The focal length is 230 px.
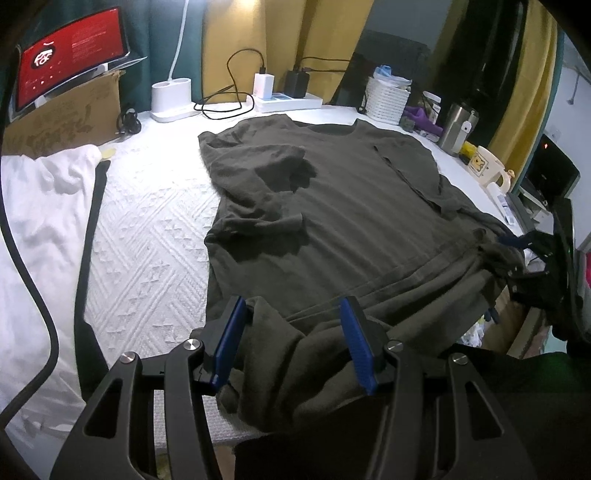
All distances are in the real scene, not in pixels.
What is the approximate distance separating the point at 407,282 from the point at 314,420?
153mm

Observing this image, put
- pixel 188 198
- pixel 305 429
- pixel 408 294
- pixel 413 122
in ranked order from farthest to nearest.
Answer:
1. pixel 413 122
2. pixel 188 198
3. pixel 408 294
4. pixel 305 429

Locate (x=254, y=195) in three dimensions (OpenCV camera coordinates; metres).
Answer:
(-0.038, -0.047, 0.209)

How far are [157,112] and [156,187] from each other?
10.43 inches

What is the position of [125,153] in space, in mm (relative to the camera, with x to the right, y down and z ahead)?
(-265, -144, 260)

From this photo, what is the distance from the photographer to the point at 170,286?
0.533 feet

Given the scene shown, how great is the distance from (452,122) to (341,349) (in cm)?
63.0

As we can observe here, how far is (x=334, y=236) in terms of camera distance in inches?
8.77

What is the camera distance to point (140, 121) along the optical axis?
1.110 feet

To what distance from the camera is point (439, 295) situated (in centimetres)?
18.8

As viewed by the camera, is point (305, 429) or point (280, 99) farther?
point (280, 99)

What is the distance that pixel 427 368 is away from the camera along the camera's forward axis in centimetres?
6.4

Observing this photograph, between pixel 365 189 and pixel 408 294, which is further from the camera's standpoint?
pixel 365 189

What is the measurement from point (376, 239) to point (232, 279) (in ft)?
0.51

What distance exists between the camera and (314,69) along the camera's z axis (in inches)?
17.33

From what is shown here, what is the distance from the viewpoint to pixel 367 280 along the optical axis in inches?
7.77

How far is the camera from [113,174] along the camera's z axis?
22.7cm

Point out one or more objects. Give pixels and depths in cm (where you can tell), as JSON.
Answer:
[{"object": "red screen", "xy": [70, 52]}, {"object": "counter", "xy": [148, 236], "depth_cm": 18.5}, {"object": "steel tumbler", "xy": [458, 127], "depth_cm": 41.7}, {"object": "white garment", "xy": [41, 222]}, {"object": "dark olive T-shirt", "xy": [332, 207], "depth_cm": 25.0}, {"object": "cardboard box", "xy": [70, 115]}]
